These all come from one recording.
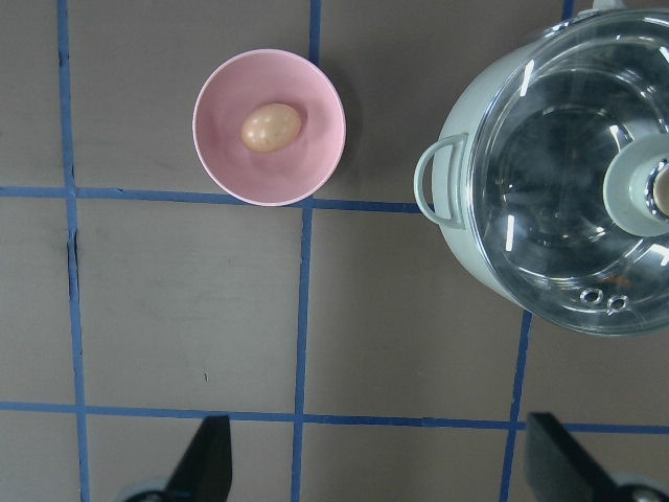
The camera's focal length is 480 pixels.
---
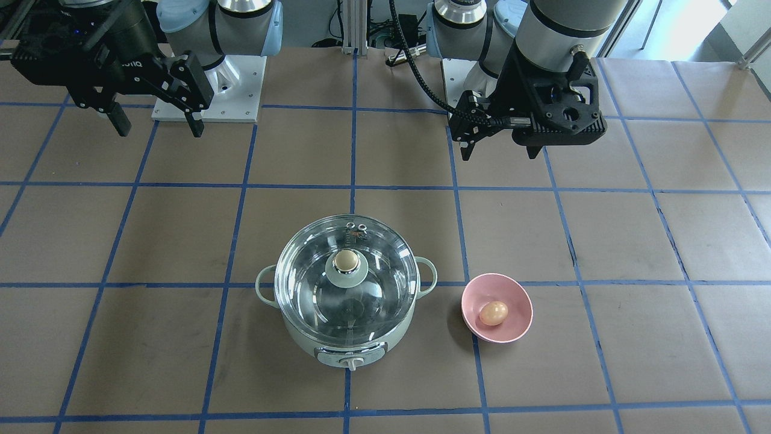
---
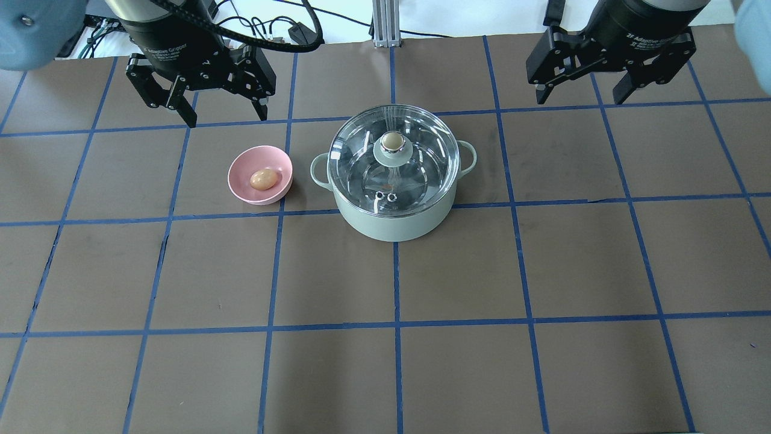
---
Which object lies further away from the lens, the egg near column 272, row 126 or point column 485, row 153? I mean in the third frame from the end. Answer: the egg near column 272, row 126
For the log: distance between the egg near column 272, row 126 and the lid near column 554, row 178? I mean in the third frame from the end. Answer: approximately 10.2 inches
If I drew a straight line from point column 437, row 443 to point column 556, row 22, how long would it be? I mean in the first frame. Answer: approximately 17.9 inches
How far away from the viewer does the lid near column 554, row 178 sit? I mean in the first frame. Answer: approximately 17.0 inches
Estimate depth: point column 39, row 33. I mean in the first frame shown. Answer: approximately 18.1 inches
